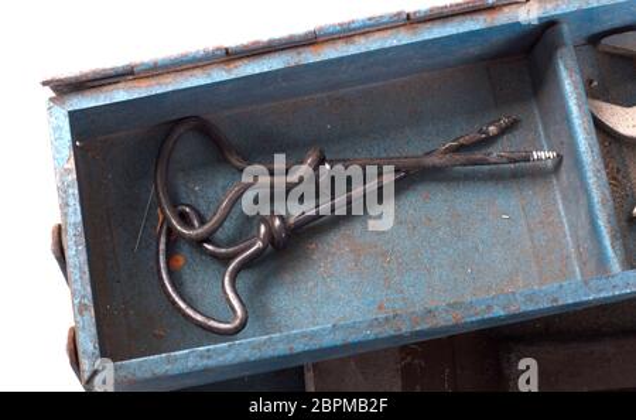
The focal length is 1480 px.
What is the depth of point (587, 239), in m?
0.76
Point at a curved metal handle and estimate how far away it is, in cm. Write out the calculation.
Pixel: (229, 275)
Edge pixels: (185, 317), (262, 218)
Apparent size = sqrt((262 - 185)**2 + (317 - 218)**2) = 125 px
Actual size ~ 6.4 cm
Depth = focal length * actual size / apparent size = 1480 * 6.4 / 125 = 75.8 cm
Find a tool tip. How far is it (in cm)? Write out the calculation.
Pixel: (499, 126)
Edge pixels: (482, 133), (517, 118)
Apparent size = sqrt((517 - 482)**2 + (133 - 118)**2) = 38 px
Actual size ~ 2.0 cm
Depth = focal length * actual size / apparent size = 1480 * 2.0 / 38 = 77.9 cm
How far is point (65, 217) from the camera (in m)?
0.71
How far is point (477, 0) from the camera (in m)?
0.73
